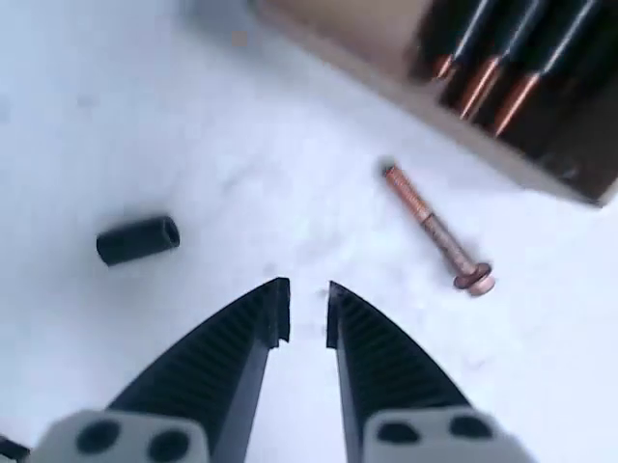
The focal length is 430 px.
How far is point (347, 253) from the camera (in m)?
0.213
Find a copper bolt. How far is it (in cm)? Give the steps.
Location: (434, 225)
Endpoints: (386, 182), (487, 291)
Size in the image = sqrt((487 - 386)^2 + (291 - 182)^2) = 149 px
Real size ≈ 7.1 cm
Distance from the camera = focal length * real size / size in the image = 430 * 7.1 / 149 = 20.5 cm
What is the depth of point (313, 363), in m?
0.228
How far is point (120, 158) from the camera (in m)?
0.205
